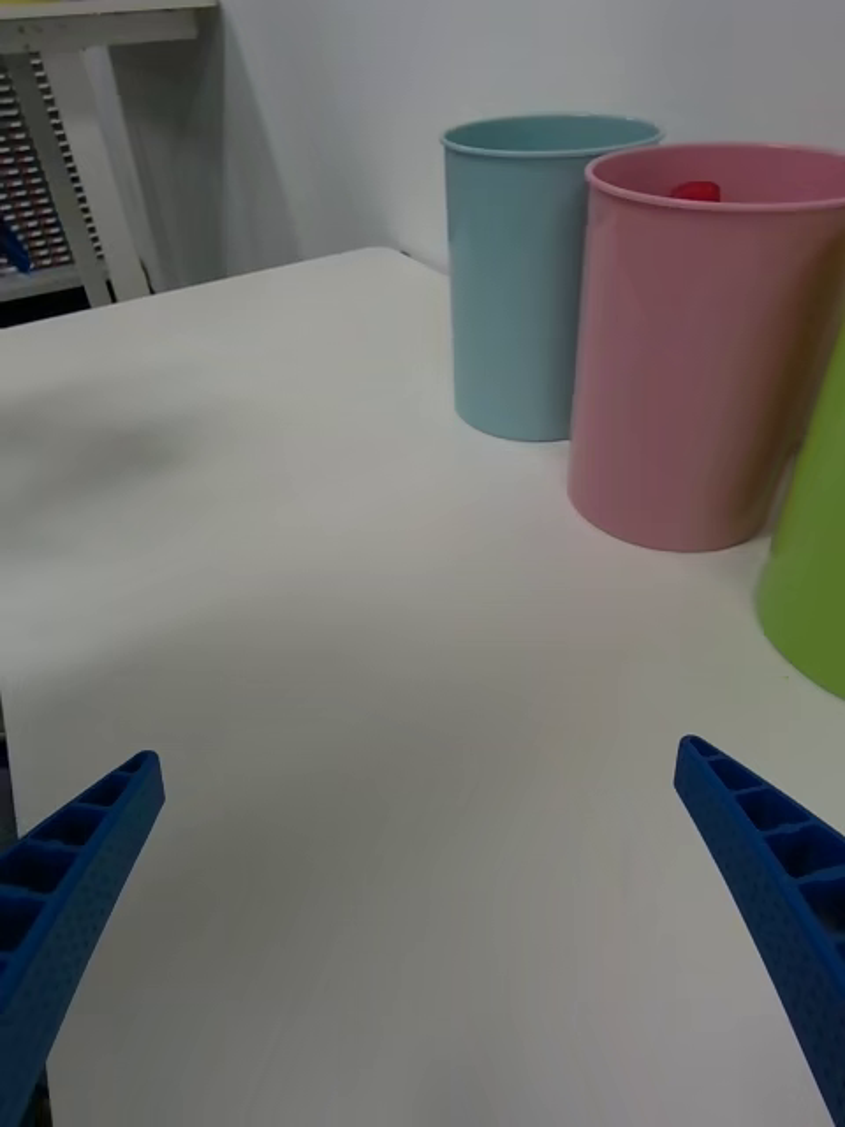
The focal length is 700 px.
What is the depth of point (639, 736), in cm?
36.2
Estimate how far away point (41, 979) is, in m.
0.088
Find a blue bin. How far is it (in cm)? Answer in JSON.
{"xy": [532, 273], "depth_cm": 49.8}
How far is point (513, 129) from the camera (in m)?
0.567
